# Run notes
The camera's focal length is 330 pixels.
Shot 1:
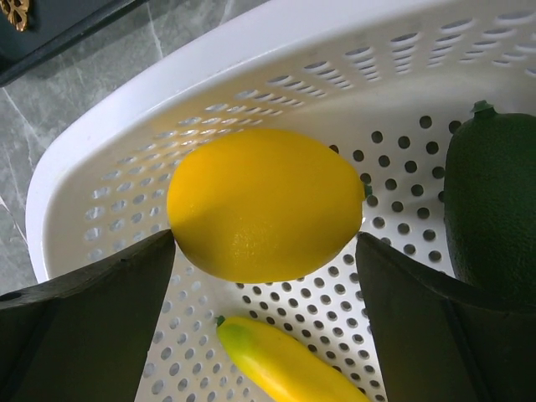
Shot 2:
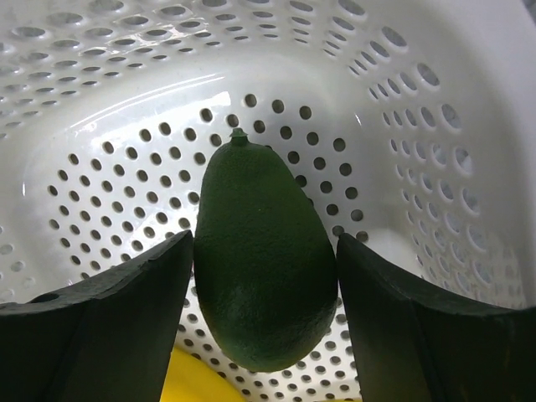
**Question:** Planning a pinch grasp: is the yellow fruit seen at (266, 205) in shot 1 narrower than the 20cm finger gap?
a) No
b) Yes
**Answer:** b

